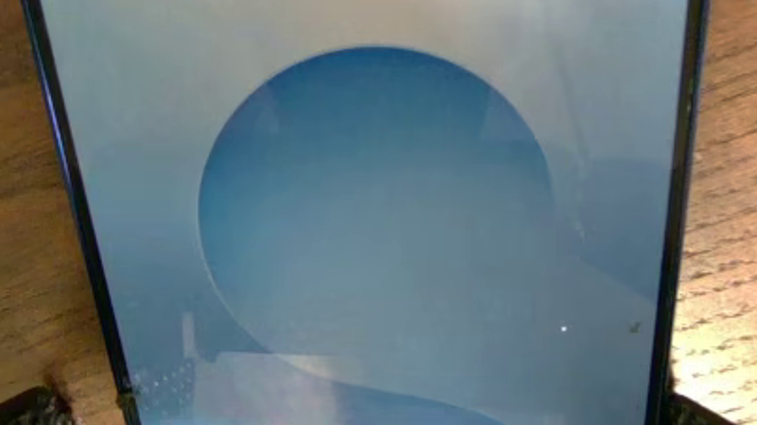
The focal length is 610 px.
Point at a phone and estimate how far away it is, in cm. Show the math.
Position in the image: (368, 55)
Endpoints: (74, 206), (684, 206)
Size in the image = 684 - 74 = 610 px
True size ≈ 8.3 cm
Distance = focal length * true size / size in the image = 610 * 8.3 / 610 = 8.3 cm
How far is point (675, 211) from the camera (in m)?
0.083
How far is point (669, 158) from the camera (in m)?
0.080
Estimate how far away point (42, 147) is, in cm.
8.1
